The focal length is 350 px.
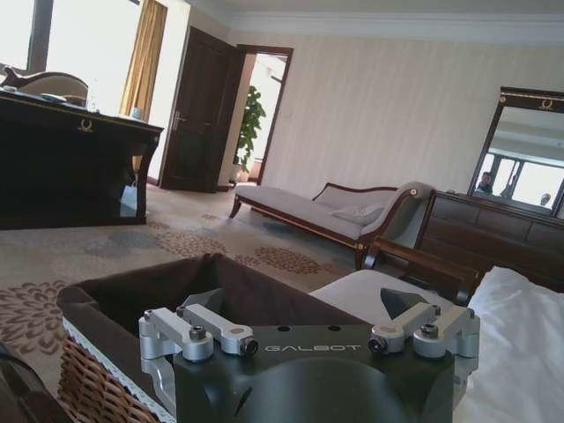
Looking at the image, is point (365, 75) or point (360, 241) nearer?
point (360, 241)

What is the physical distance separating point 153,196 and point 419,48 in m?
3.122

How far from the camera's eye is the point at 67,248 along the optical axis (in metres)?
2.028

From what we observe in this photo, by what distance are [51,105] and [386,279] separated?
2.101m

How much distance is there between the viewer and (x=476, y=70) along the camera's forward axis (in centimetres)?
316.1

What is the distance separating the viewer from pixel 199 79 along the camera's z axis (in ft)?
13.642

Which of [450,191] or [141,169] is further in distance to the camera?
[450,191]

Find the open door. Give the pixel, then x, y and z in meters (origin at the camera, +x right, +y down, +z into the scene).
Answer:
(198, 110), at (-1.038, -1.297, 4.277)

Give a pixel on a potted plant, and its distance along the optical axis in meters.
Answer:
(249, 123), 5.061 meters

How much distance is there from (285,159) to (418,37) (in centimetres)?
186.3

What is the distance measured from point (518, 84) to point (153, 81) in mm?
3830

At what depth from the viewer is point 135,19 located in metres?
4.095

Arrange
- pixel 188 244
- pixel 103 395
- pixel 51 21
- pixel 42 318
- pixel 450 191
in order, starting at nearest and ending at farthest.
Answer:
pixel 103 395 < pixel 42 318 < pixel 188 244 < pixel 450 191 < pixel 51 21

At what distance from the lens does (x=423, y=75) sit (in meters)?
3.391

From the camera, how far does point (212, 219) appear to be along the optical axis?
3509 millimetres

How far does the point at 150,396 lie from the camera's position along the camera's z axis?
0.339 meters

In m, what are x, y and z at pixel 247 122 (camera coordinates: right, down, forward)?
(-0.522, -1.368, 5.070)

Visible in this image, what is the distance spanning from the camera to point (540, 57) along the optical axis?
114.89 inches

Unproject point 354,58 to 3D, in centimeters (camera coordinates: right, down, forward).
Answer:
(77.1, -169.5, 373.1)
